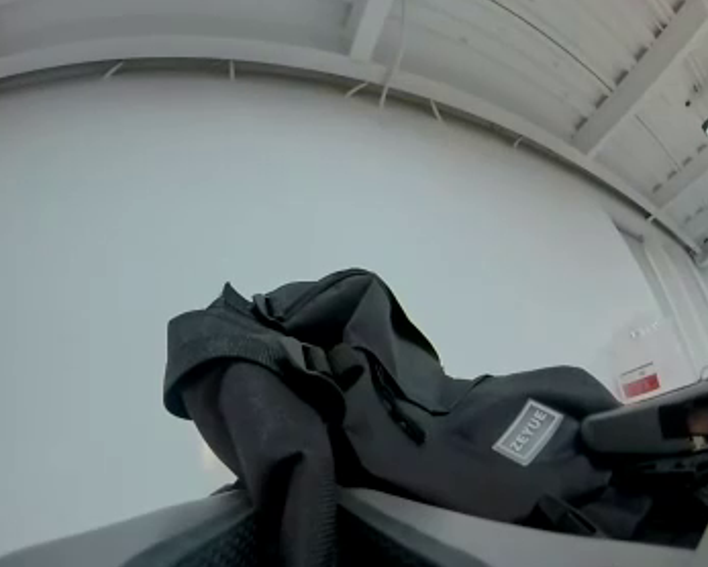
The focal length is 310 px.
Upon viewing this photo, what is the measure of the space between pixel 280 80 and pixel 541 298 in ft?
4.880

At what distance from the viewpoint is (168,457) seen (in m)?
0.436

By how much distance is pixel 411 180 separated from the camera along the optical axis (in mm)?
1221

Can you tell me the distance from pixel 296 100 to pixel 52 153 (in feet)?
3.264

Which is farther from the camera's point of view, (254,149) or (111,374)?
(254,149)

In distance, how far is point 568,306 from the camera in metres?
1.213

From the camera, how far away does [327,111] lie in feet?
4.350

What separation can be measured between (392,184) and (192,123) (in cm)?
75.9

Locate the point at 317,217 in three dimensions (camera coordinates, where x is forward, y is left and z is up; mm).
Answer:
(915, 105, 198)

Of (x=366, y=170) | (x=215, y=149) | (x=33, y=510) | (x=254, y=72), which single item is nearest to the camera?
(x=33, y=510)

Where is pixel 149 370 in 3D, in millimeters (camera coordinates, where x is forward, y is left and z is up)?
(509, 404, -164)

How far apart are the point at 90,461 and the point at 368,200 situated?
103.9 centimetres

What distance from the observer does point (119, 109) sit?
924mm

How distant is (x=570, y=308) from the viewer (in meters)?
1.213

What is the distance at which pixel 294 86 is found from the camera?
54.37 inches

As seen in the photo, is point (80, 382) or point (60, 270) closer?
point (80, 382)

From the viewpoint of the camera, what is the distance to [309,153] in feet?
3.571

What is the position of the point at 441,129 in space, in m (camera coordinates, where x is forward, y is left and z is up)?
(1.656, -0.489, 0.837)

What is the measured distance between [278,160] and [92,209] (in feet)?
1.966

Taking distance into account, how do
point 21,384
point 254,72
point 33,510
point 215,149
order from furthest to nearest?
point 254,72, point 215,149, point 21,384, point 33,510

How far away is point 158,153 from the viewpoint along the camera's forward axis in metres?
0.847

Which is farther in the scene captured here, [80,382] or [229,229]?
[229,229]

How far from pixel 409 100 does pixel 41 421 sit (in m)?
2.040
